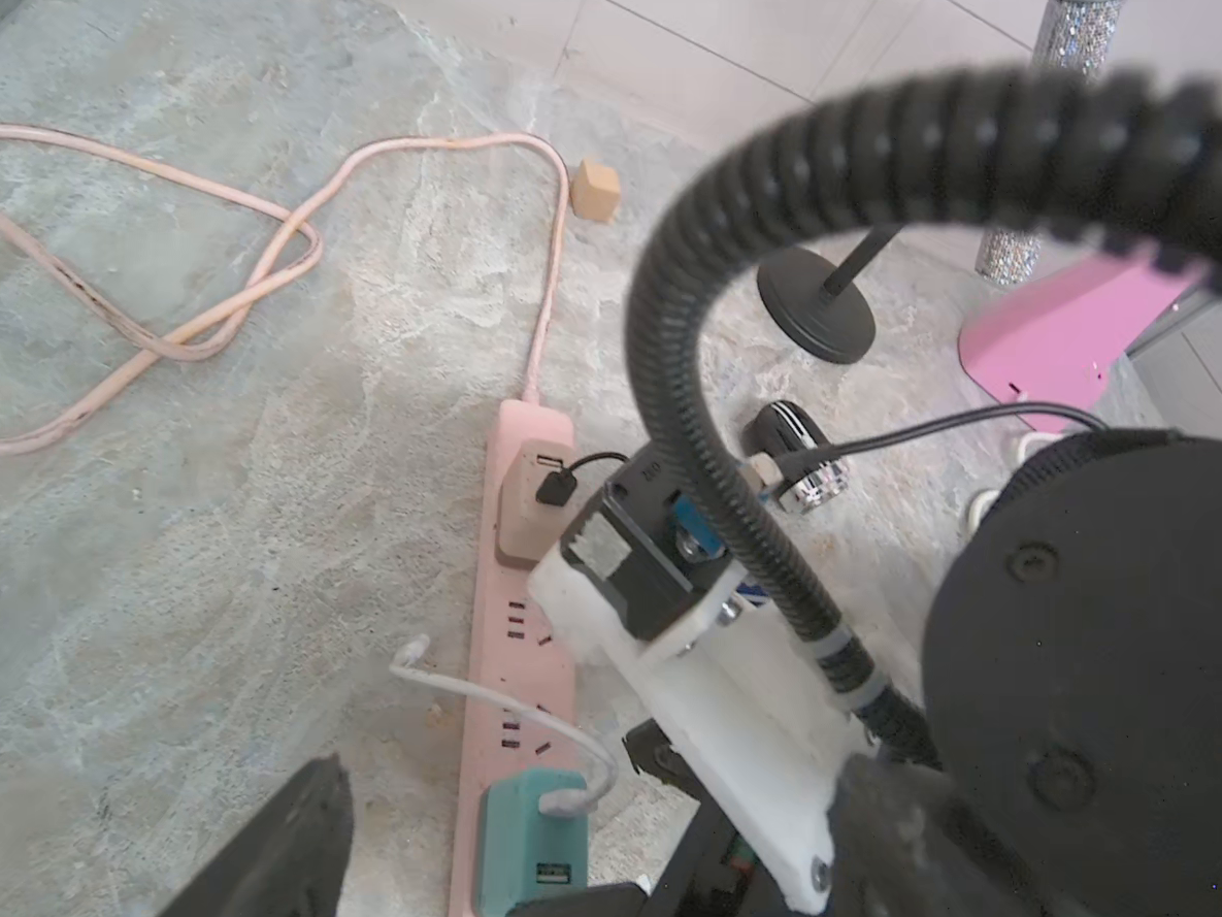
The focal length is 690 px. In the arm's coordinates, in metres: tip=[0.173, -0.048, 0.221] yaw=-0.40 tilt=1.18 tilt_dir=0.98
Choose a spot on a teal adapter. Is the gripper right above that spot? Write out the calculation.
Teal adapter: at (533, 849)
Going straight down, the gripper lands at: (344, 902)
Error right in the picture ≈ 0.051 m
Error up in the picture ≈ 0.012 m
Picture right, in the arm's axes = (cos(yaw), sin(yaw)) = (cos(-0.40), sin(-0.40)) = (0.921, -0.389)
Picture up, in the arm's axes = (-sin(yaw), cos(yaw)) = (0.389, 0.921)
Move = error right * picture right + error up * picture up = 0.051 * (0.921, -0.389) + 0.012 * (0.389, 0.921) = (0.052, -0.009) m
Goal = tip + move = (0.173, -0.048) + (0.052, -0.009) = (0.225, -0.057) m
Distance to move = sqrt(0.052^2 + (-0.009)^2) = 0.053 m
Lined up (within 0.02 m)? 0.053 >= 0.02, so no
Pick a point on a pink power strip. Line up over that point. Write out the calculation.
Pink power strip: at (520, 663)
Going straight down, the gripper lands at: (344, 902)
Error right in the picture ≈ 0.059 m
Error up in the picture ≈ 0.085 m
Picture right, in the arm's axes = (cos(yaw), sin(yaw)) = (cos(-0.40), sin(-0.40)) = (0.921, -0.389)
Picture up, in the arm's axes = (-sin(yaw), cos(yaw)) = (0.389, 0.921)
Move = error right * picture right + error up * picture up = 0.059 * (0.921, -0.389) + 0.085 * (0.389, 0.921) = (0.087, 0.055) m
Goal = tip + move = (0.173, -0.048) + (0.087, 0.055) = (0.260, 0.007) m
Distance to move = sqrt(0.087^2 + 0.055^2) = 0.103 m
Lined up before moving (within 0.02 m)? 0.103 >= 0.02, so no
